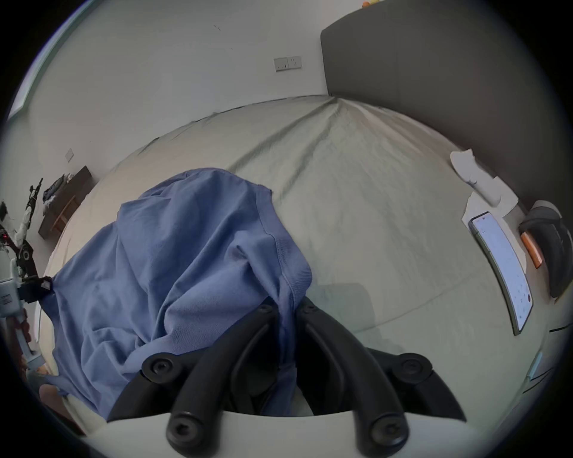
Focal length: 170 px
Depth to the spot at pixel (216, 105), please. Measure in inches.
35.3 inches
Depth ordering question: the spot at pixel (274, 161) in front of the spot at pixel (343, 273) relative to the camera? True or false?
false
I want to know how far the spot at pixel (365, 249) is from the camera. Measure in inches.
5.3 inches
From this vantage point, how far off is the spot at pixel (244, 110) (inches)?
29.9 inches
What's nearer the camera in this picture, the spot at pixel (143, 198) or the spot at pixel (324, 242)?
the spot at pixel (324, 242)
